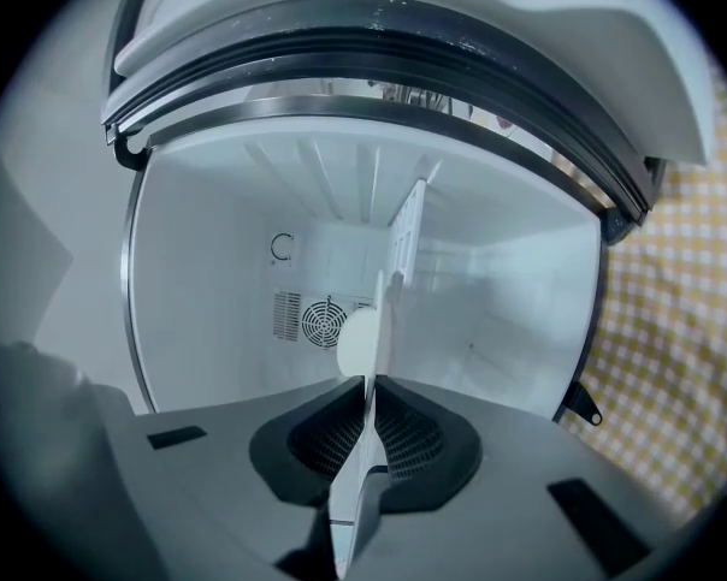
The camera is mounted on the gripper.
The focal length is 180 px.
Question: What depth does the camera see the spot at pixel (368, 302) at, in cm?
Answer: approx. 30.2 cm

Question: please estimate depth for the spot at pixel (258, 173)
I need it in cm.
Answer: approx. 13.3 cm

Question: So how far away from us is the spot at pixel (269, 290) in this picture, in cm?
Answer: approx. 30.2 cm

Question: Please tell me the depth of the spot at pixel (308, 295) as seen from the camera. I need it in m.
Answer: approx. 0.302 m

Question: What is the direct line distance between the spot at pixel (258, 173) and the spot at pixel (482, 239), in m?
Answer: approx. 0.290 m

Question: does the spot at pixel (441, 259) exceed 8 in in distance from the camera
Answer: yes

